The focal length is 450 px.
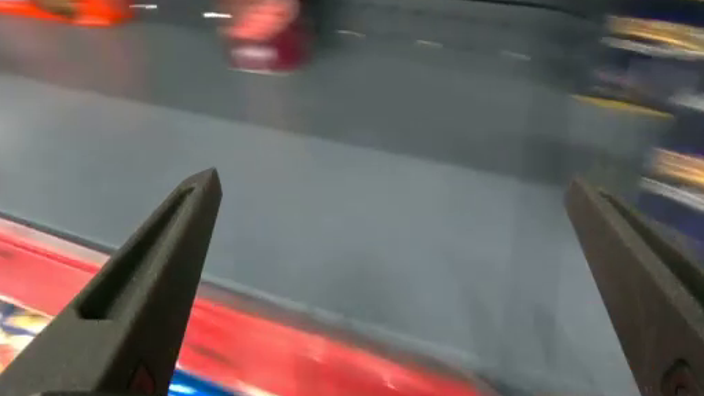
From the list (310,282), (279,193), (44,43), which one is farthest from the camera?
(44,43)

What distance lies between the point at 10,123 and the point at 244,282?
0.830 ft

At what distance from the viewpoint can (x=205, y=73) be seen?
0.404 metres

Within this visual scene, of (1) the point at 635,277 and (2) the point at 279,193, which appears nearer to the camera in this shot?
(1) the point at 635,277

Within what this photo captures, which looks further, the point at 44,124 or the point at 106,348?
the point at 44,124

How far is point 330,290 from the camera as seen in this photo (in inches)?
9.06

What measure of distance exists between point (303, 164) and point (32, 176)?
0.175 m

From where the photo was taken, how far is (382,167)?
31.0 centimetres

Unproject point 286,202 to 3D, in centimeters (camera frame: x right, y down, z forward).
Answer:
(-4.0, 0.3, 28.0)

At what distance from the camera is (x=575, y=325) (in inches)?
8.53

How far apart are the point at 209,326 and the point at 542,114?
0.965ft

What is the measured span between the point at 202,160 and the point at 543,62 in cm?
30.5

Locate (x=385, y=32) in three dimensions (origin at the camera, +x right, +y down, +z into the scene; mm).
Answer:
(33, -162, 440)

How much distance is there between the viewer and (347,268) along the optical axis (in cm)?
24.1

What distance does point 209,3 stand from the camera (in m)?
0.459

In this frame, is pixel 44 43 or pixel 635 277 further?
pixel 44 43

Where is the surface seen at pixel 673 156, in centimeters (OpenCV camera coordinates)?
(15.9, -2.1, 21.8)

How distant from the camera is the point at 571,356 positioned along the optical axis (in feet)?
0.674

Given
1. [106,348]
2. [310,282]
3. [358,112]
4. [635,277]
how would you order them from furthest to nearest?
[358,112]
[310,282]
[635,277]
[106,348]

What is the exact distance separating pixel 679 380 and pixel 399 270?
16.6 centimetres

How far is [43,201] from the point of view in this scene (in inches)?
11.00

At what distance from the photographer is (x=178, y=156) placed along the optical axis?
0.314m

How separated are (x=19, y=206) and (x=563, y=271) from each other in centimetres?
31.8
